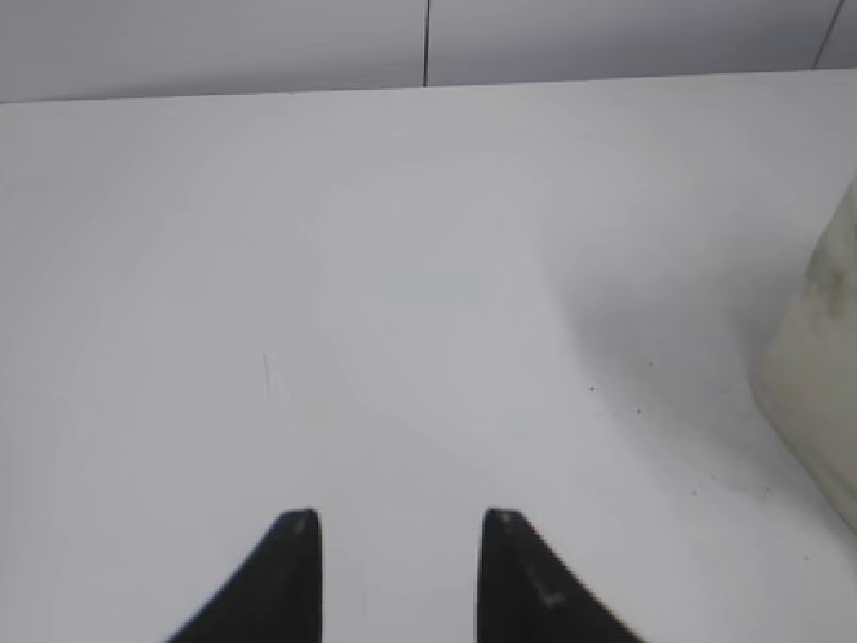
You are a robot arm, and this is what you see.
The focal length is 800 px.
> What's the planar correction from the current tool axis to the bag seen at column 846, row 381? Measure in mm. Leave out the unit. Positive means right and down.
(+211, +74)
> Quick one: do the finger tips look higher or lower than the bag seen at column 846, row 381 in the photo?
lower
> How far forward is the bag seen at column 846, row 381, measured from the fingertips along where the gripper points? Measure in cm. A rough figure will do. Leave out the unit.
25
